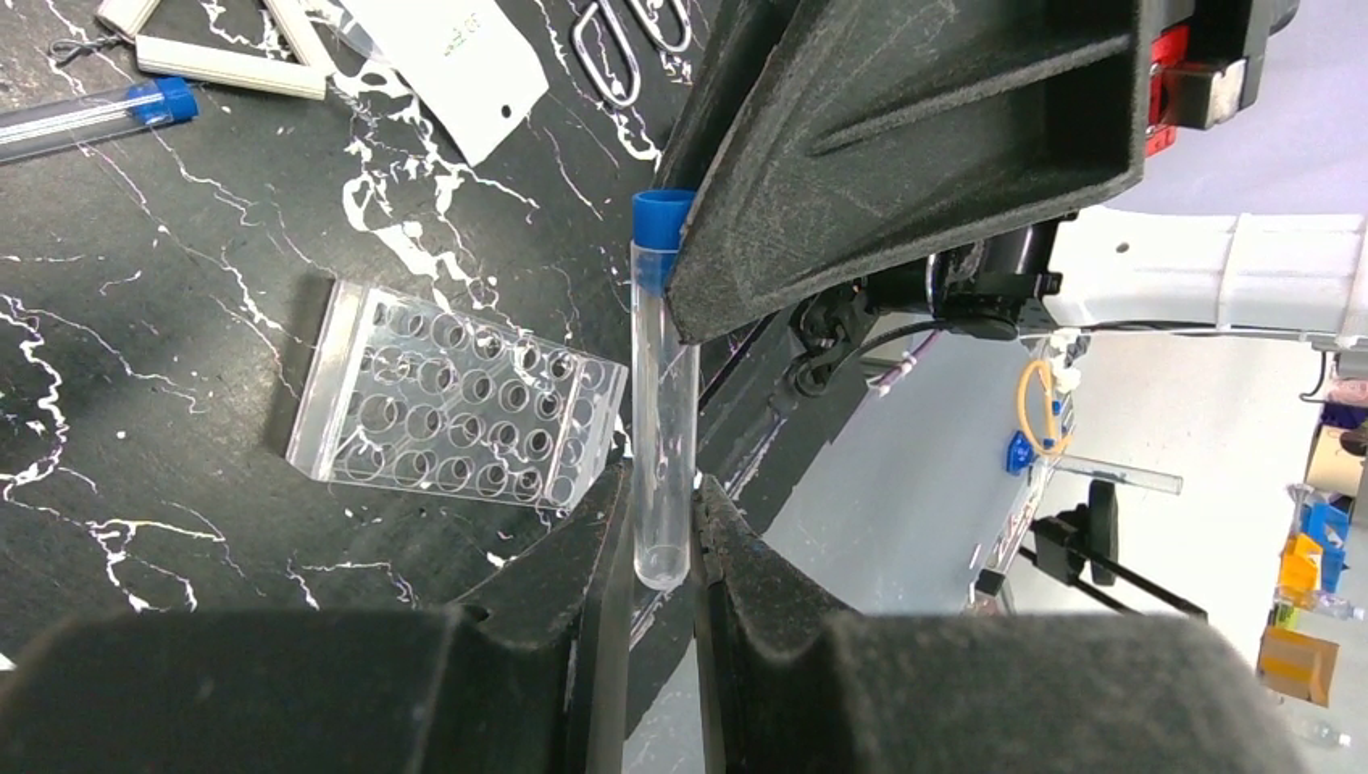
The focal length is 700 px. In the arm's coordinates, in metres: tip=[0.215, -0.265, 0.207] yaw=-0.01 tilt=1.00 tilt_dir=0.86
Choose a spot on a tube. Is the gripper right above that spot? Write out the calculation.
Tube: at (662, 405)
Where the gripper would land: (334, 377)
Error right in the picture ≈ -0.011 m (measured in the arm's xy plane; from this camera angle, the point appears right of the landing spot)
Error up in the picture ≈ 0.019 m (measured in the arm's xy plane; from this camera angle, the point appears below the landing spot)
Picture right, in the arm's axes = (cos(yaw), sin(yaw)) = (cos(-0.01), sin(-0.01)) = (1.000, -0.010)
Picture up, in the arm's axes = (-sin(yaw), cos(yaw)) = (0.010, 1.000)
Move = error right * picture right + error up * picture up = -0.011 * (1.000, -0.010) + 0.019 * (0.010, 1.000) = (-0.011, 0.019) m
New position = tip + move = (0.215, -0.265) + (-0.011, 0.019) = (0.204, -0.246) m
Distance to move = sqrt((-0.011)^2 + 0.019^2) = 0.022 m
Lined up (within 0.02 m)? 0.022 >= 0.02, so no
